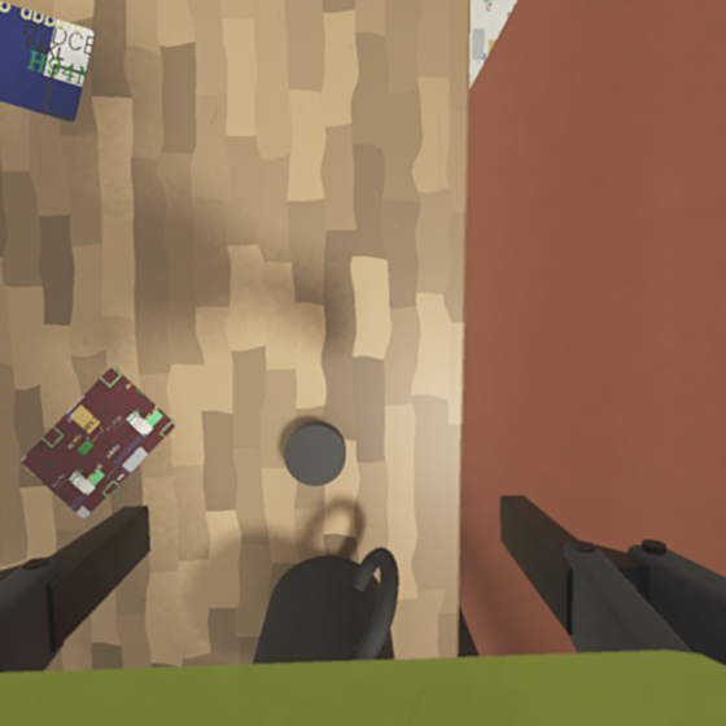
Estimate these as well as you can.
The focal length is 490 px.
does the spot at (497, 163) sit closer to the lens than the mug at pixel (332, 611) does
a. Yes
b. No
b. No
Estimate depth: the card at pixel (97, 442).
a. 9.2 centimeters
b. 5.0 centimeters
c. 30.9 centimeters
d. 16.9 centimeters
c. 30.9 centimeters
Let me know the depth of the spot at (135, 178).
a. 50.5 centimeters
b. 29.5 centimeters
b. 29.5 centimeters
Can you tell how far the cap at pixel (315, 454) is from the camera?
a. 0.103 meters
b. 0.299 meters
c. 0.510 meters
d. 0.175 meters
b. 0.299 meters
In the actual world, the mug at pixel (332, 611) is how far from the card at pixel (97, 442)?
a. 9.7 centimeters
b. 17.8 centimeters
b. 17.8 centimeters
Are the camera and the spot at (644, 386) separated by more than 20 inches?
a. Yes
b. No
b. No
